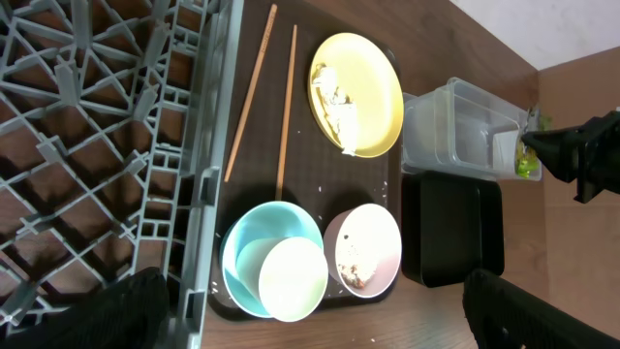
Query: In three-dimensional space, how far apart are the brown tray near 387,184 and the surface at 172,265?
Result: About 33.3 cm apart.
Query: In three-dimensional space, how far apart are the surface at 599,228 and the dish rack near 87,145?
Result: About 105.6 cm apart.
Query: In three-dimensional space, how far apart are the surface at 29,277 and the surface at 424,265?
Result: About 51.7 cm apart.
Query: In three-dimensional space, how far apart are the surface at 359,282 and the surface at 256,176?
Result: About 19.9 cm apart.
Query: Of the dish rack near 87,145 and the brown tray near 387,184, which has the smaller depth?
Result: Should be the dish rack.
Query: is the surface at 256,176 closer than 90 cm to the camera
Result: Yes.
